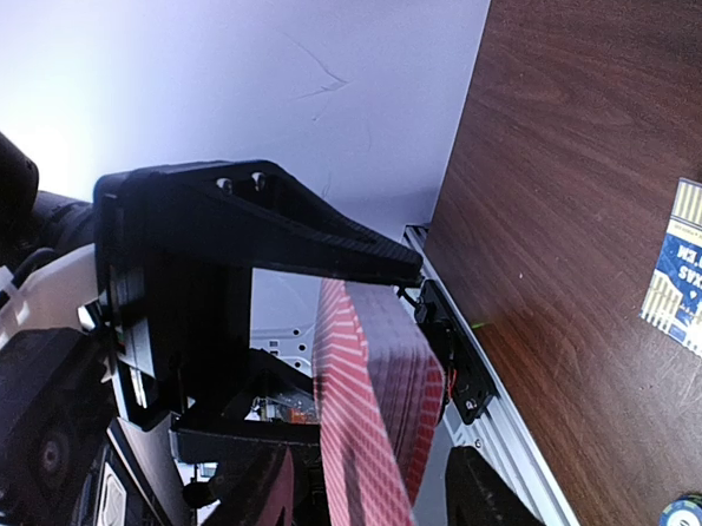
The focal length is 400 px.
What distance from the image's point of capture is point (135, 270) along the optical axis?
110mm

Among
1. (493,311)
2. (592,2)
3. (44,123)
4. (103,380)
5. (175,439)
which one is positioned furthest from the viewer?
(44,123)

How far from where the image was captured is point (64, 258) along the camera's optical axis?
10.8cm

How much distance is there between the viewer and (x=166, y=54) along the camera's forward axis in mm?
419

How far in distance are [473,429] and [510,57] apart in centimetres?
41.1

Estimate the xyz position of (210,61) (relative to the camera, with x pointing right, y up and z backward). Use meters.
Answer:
(-0.177, 0.250, -0.436)

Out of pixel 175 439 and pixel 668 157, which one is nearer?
pixel 175 439

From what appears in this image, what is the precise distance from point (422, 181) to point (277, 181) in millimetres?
473

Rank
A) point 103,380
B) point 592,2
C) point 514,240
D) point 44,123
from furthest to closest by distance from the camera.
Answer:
point 44,123, point 514,240, point 592,2, point 103,380

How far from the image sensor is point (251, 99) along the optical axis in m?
0.48

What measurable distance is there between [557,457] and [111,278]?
13.70 inches

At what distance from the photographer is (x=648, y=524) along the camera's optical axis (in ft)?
0.60

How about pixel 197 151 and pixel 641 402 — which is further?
pixel 197 151

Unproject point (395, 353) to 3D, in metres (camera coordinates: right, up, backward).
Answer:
(0.009, -0.018, -0.079)

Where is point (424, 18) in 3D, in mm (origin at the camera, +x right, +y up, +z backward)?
(91, 309, -435)

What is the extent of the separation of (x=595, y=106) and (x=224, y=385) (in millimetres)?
317

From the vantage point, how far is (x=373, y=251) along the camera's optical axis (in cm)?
11.0

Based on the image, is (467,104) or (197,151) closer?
(467,104)

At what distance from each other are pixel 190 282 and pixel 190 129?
0.43 m

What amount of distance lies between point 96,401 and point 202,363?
0.195 ft

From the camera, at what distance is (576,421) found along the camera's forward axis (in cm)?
27.1

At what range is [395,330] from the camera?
0.279 ft

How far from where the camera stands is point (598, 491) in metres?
0.23
